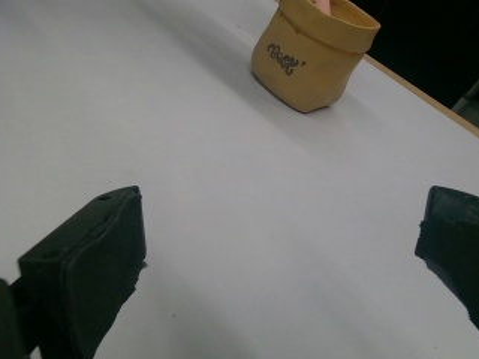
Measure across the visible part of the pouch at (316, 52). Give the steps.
Physical size ≈ 7.6 cm
Edges: (269, 23), (351, 73)
Apparent size = √((351 - 269)² + (73 - 23)²) = 96 px
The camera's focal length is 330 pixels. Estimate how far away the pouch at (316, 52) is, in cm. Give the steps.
Depth = focal length · physical size / apparent size = 330 · 7.6 / 96 = 26.1 cm
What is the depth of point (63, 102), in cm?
19.0
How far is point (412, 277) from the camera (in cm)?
18.0
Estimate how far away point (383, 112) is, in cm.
32.8
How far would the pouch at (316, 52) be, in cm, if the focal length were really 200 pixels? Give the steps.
Depth = focal length · physical size / apparent size = 200 · 7.6 / 96 = 15.8 cm
